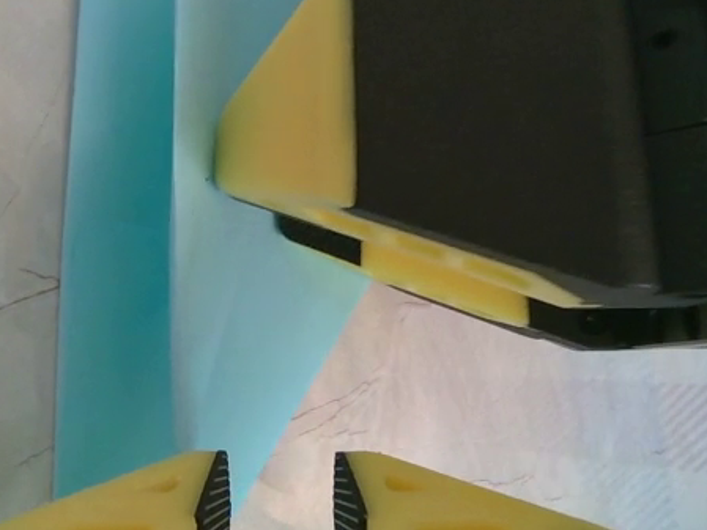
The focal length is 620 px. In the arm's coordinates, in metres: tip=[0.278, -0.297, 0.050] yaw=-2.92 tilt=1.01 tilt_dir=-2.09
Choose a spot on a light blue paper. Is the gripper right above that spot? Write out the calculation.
Light blue paper: pixel (262, 309)
Where the gripper would land: (147, 464)
Gap right in the image ≈ 0.028 m
Gap up in the image ≈ 0.032 m
Image right, in the arm's axes = (cos(yaw), sin(yaw)) = (cos(-2.92), sin(-2.92)) = (-0.976, -0.220)
Image up, in the arm's axes = (-sin(yaw), cos(yaw)) = (0.220, -0.976)
Move = gap right × image right + gap up × image up = 0.028 × (-0.976, -0.220) + 0.032 × (0.220, -0.976) = (-0.020, -0.037) m
Target = tip + move = (0.278, -0.297) + (-0.020, -0.037) = (0.258, -0.334) m
Distance to move = √((-0.020)² + (-0.037)²) = 0.042 m
Lined up (within 0.02 m)? 0.042 ≥ 0.02, so no
